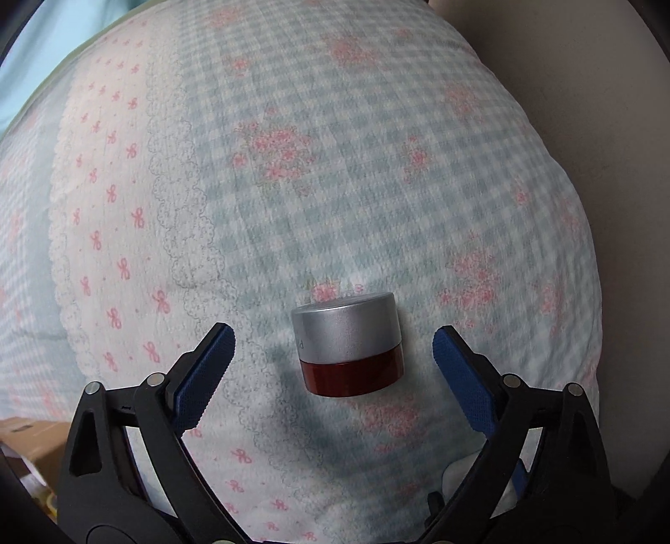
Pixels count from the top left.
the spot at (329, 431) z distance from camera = 14.2 centimetres.
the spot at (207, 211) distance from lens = 14.9 centimetres.
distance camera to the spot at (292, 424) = 14.1 centimetres.
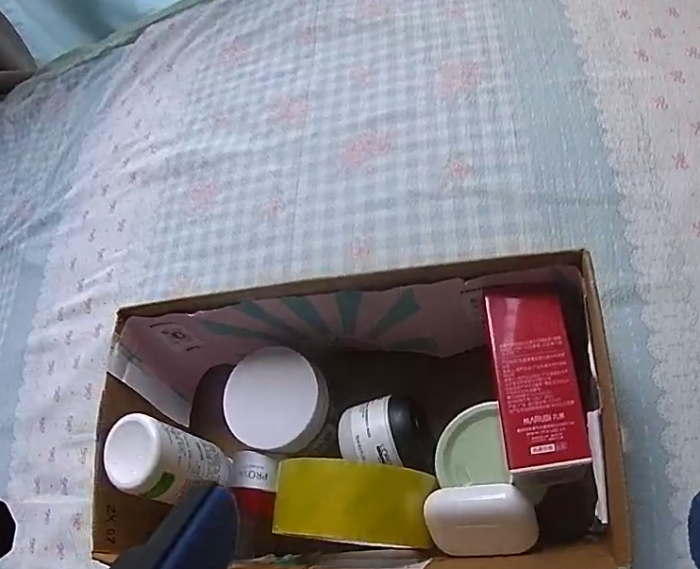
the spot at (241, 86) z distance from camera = 62.3 centimetres.
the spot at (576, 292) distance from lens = 30.7 centimetres.
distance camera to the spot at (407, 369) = 39.4 centimetres.
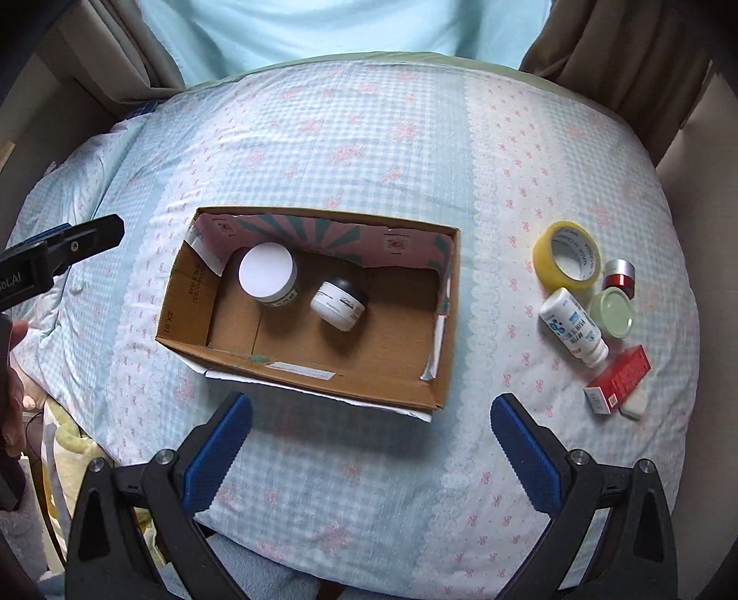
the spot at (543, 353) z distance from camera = 31.2 centimetres.
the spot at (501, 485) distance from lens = 27.6 centimetres.
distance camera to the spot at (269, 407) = 33.2 centimetres.
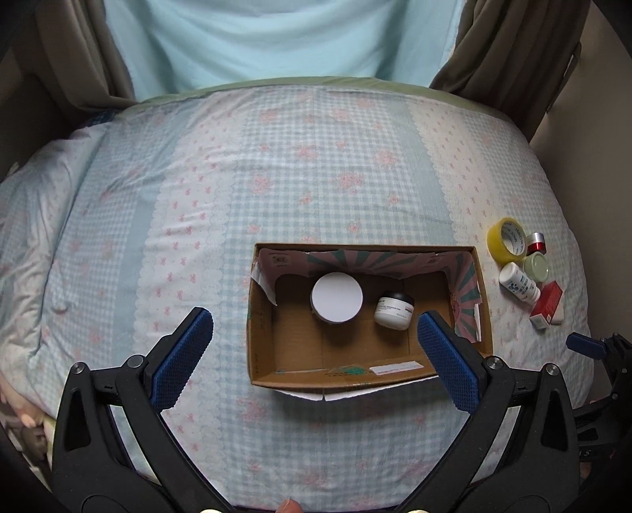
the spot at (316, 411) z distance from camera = 30.0 centimetres.
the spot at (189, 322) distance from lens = 9.2 centimetres.
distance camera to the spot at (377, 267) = 35.6 centimetres.
